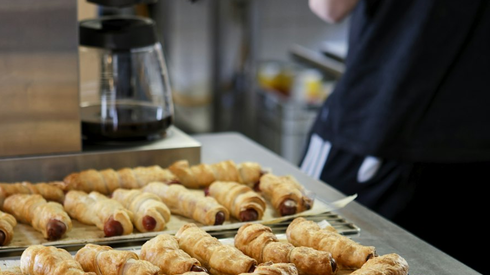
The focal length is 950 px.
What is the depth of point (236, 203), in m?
1.80
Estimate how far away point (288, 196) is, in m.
1.81
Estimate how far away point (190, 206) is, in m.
1.80
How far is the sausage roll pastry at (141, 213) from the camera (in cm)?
174.3
